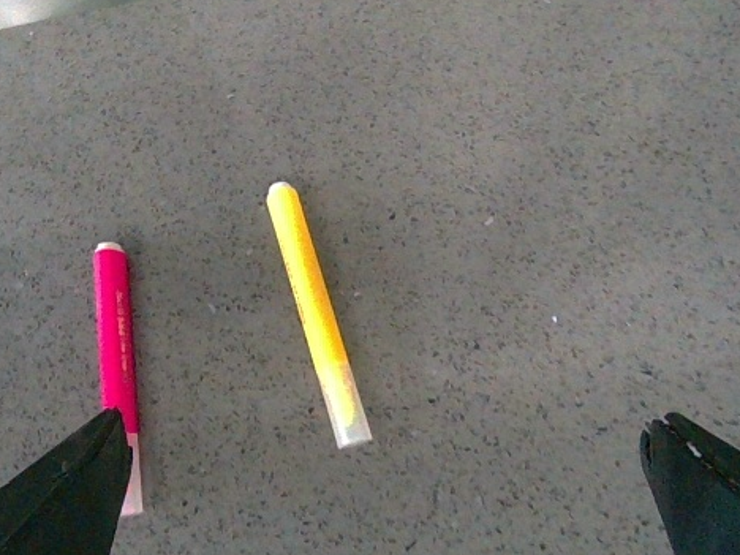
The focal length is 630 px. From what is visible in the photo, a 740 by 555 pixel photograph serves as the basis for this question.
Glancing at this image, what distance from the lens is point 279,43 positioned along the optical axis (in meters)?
0.355

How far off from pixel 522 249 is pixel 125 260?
0.196 metres

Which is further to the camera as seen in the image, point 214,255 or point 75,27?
point 75,27

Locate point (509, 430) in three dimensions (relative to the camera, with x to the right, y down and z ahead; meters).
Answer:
(0.059, 0.066, 0.272)

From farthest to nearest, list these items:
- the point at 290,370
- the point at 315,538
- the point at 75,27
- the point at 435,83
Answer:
the point at 75,27 → the point at 435,83 → the point at 290,370 → the point at 315,538

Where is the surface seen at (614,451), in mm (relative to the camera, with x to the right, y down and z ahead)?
(101, 72, 266)

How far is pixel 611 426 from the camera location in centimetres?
27.0

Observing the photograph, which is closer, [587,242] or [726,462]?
[726,462]

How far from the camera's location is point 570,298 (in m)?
0.289

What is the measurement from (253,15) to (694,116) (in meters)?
0.242

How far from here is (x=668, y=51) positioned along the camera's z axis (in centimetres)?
32.9

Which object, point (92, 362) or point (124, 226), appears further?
point (124, 226)

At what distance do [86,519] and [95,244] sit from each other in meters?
0.267

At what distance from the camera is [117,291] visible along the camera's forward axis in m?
0.300

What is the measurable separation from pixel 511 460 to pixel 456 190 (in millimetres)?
129

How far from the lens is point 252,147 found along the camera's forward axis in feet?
1.095

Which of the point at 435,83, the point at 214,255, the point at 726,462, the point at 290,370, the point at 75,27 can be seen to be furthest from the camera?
the point at 75,27

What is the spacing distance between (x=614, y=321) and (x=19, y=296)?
0.292 metres

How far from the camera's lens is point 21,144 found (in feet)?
1.147

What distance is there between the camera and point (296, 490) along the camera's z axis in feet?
0.890

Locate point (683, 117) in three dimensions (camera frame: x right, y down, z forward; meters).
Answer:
(0.151, -0.077, 0.316)

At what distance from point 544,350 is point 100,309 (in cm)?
20.8

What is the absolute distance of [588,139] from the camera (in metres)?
0.316
